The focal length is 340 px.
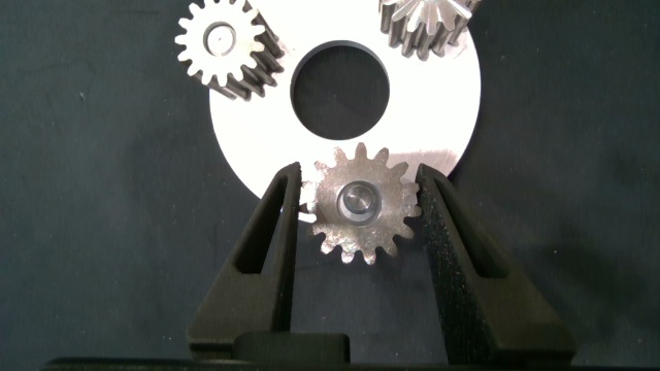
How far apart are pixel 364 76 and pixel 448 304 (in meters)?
0.127

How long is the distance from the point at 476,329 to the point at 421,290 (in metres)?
0.110

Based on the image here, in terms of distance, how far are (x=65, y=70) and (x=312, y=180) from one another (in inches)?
7.03

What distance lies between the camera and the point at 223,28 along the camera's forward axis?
0.152 m

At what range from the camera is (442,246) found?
0.096 meters

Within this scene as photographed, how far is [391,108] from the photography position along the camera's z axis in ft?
0.562

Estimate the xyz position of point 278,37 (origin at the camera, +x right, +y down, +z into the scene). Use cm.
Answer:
(-2.7, -7.7, 17.5)

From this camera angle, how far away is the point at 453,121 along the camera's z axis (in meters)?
0.168

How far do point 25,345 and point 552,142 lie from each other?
1.054 ft

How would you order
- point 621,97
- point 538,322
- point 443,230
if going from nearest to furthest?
point 538,322 → point 443,230 → point 621,97

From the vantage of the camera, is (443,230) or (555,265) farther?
(555,265)

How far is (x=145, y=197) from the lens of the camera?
0.623 ft

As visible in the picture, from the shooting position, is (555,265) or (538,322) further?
(555,265)

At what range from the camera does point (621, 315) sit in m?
0.170

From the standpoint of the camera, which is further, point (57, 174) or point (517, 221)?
point (57, 174)

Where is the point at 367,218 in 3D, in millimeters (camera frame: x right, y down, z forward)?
(13, 12, 115)

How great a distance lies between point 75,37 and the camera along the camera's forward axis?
0.627 ft

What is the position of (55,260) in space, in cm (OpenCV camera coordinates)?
(-16.3, 4.5, 19.7)

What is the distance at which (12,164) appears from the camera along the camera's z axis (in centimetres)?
19.7

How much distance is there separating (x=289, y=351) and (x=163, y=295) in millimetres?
160

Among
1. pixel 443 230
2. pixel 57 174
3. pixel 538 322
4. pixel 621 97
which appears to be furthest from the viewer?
pixel 57 174

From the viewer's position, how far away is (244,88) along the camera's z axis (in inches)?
6.68

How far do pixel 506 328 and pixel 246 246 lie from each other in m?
0.061
